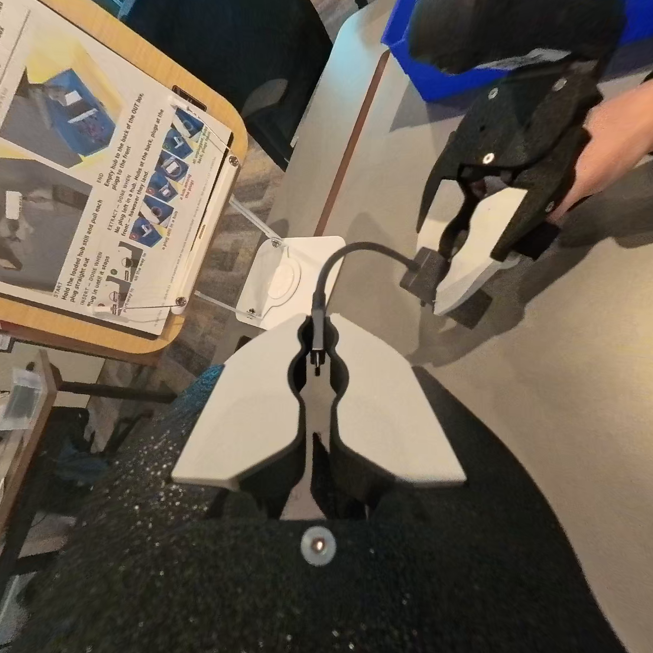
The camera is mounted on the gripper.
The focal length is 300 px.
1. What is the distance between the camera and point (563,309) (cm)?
26.3 cm.
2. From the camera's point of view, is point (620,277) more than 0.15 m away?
Yep.
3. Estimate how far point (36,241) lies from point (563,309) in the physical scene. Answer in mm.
502 mm.
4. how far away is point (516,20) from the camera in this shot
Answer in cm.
14.0 cm.
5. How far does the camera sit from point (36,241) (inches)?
11.6 in.
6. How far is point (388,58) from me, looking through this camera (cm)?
52.0 cm.
